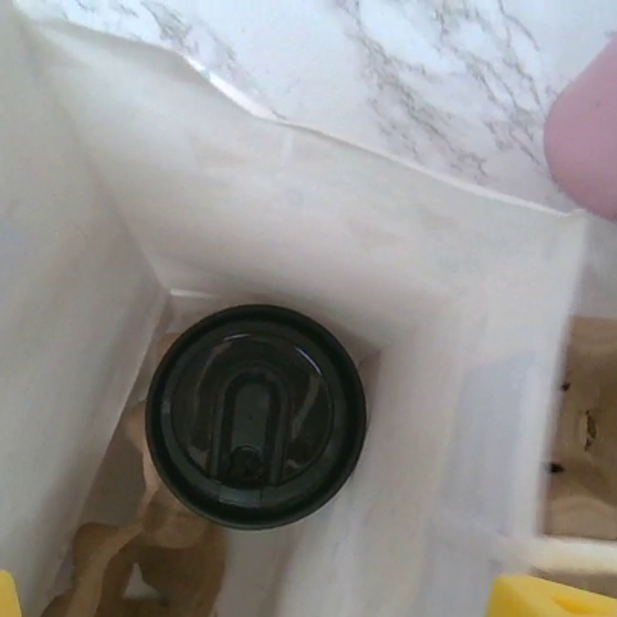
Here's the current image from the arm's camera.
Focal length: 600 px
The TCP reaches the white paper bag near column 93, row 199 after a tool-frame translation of 4.8 centimeters to the left, 4.0 centimeters up and 11.7 centimeters forward.
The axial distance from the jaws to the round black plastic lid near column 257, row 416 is 12.2 centimeters.
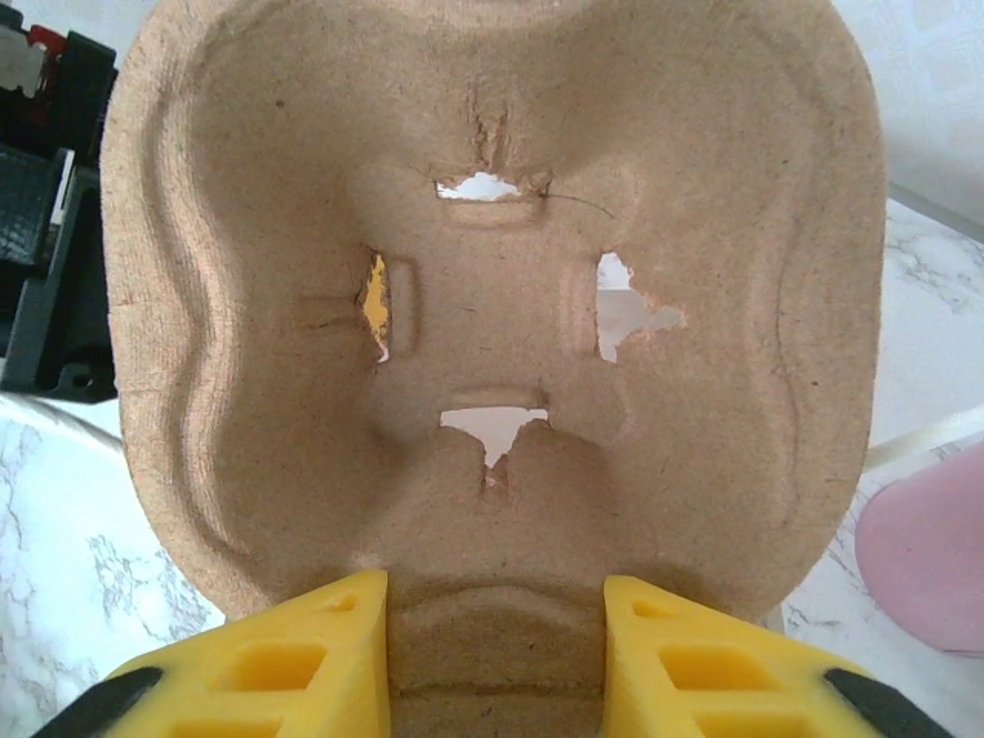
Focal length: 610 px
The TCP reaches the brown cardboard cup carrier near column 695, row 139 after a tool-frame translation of 3.1 centimeters to the right, 6.4 centimeters up and 3.3 centimeters forward.
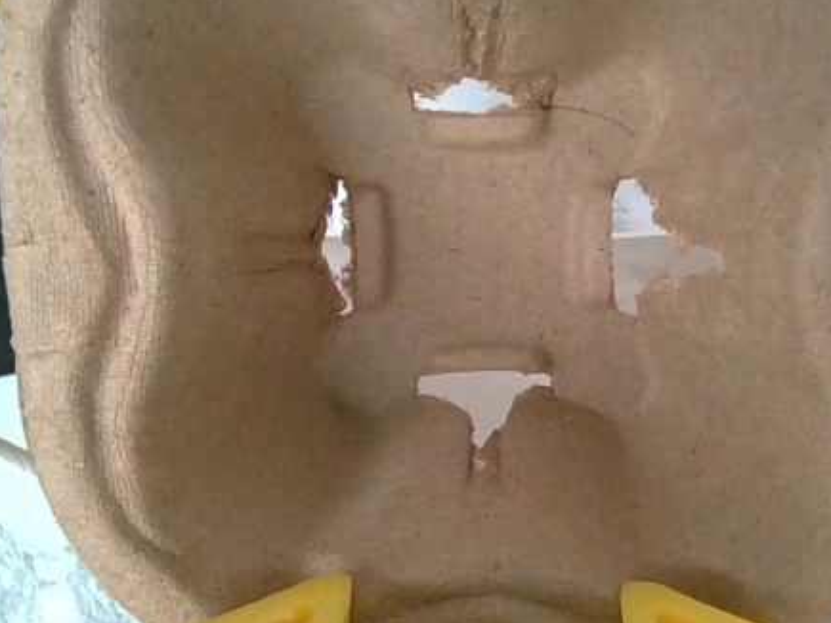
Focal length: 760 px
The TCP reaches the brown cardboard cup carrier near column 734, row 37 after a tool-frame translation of 2.9 centimeters to the right, 6.5 centimeters up and 2.7 centimeters forward.
